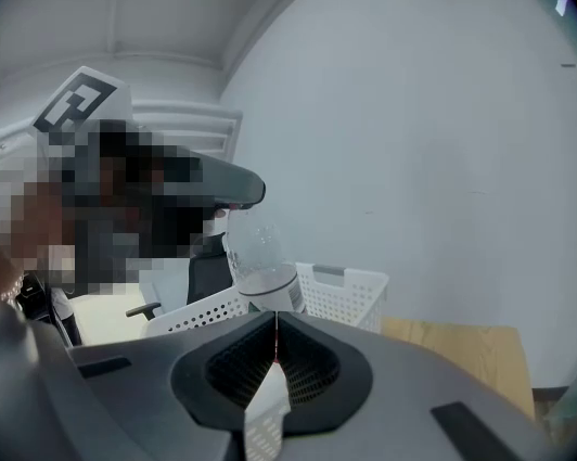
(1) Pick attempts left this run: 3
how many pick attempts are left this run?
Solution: There are 3 pick attempts left this run.
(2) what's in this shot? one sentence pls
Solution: A wrist-view of a black gripper in a white-walled room, with a clear plastic container held near a white perforated basket, a wooden surface and a dark office chair behind.
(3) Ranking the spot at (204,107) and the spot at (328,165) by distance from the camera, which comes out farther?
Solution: the spot at (204,107)
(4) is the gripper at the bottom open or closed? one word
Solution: Closed
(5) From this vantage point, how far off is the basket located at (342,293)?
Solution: 30.8 centimetres
